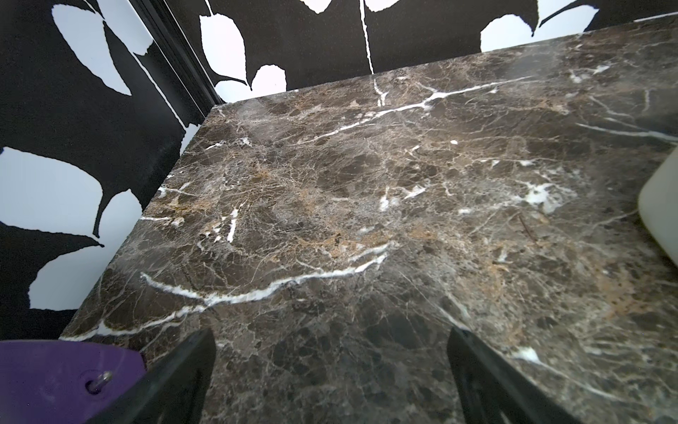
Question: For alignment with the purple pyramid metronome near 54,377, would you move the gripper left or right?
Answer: left

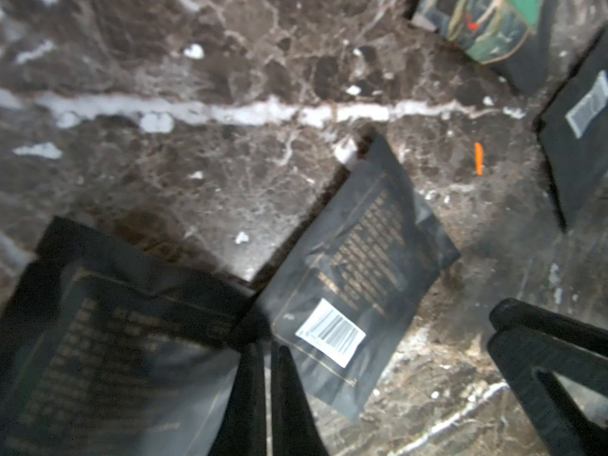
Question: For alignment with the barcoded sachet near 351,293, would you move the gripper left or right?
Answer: right

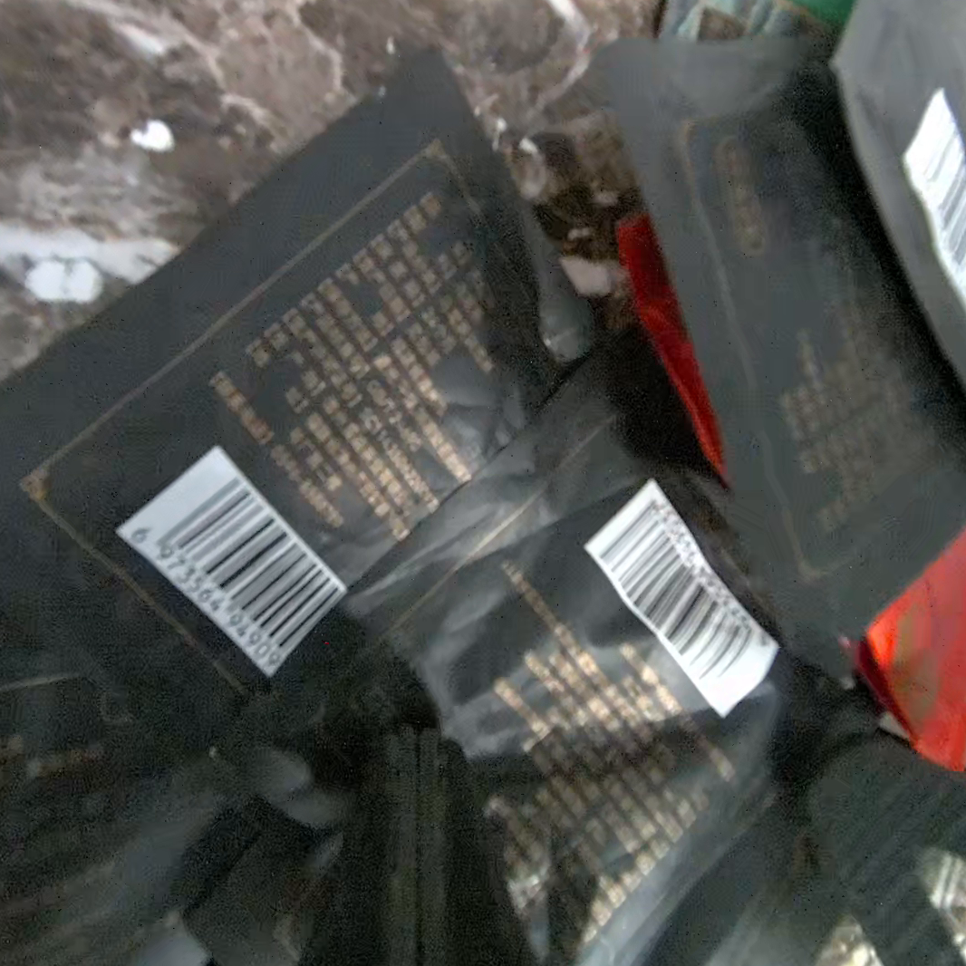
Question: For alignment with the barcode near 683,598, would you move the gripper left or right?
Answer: right

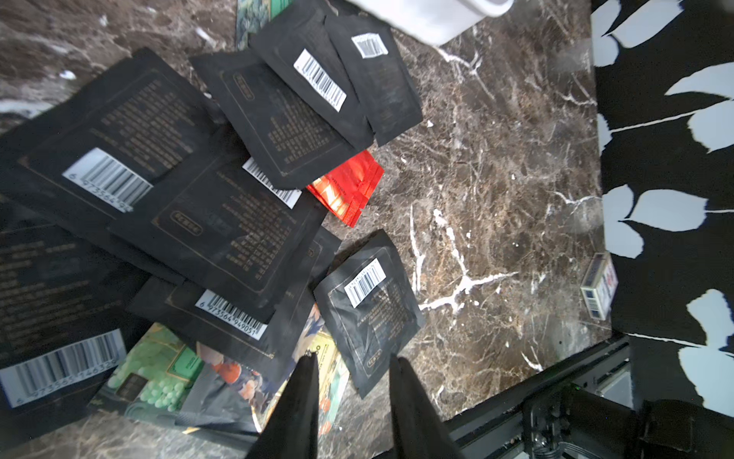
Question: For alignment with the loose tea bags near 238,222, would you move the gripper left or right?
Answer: left

